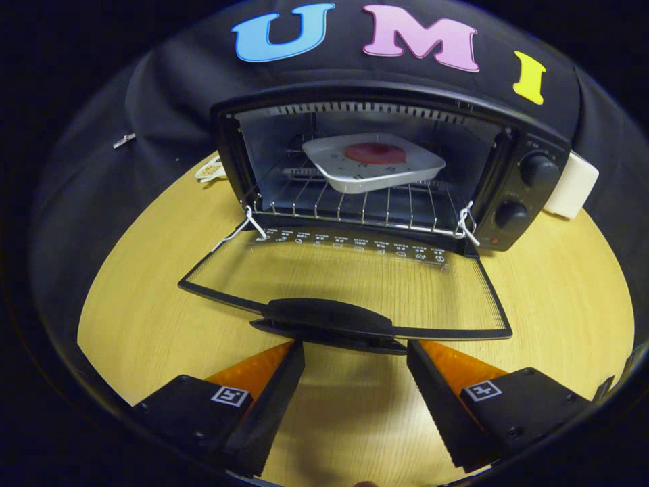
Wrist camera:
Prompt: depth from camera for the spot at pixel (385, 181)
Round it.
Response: Roughly 22 centimeters from the viewpoint.

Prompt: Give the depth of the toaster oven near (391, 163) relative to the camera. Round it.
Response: Depth: 23 centimeters.

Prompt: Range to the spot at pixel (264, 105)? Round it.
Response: Roughly 15 centimeters from the viewpoint.

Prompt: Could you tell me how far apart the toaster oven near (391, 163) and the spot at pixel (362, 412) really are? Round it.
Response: My estimate is 29 centimeters.

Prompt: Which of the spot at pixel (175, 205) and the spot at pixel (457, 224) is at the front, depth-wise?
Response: The spot at pixel (457, 224) is closer.

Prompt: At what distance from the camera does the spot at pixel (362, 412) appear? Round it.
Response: Estimated at 12 centimeters.

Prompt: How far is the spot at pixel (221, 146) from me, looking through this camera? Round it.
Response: That's 20 centimeters.

